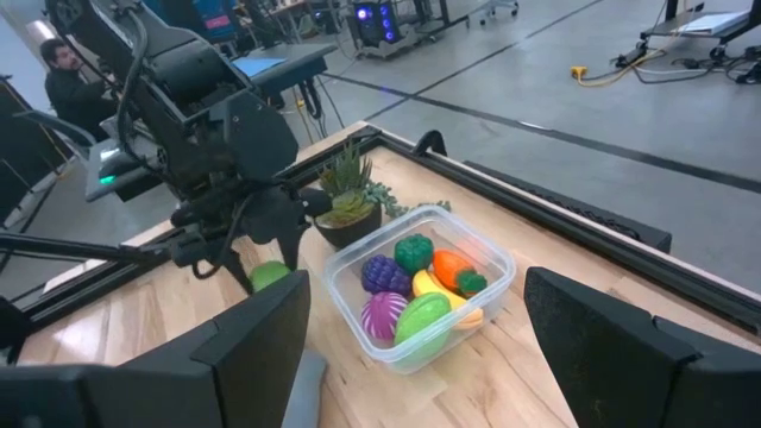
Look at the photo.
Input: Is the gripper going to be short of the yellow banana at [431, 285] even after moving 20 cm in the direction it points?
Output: yep
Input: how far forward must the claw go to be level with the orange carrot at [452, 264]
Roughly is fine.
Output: 29 cm
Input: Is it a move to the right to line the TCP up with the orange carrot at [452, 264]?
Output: yep
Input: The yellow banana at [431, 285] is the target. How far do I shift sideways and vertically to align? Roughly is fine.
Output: right 4 cm; down 17 cm
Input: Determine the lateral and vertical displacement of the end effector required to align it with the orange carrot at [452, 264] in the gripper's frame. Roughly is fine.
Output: right 7 cm; down 15 cm
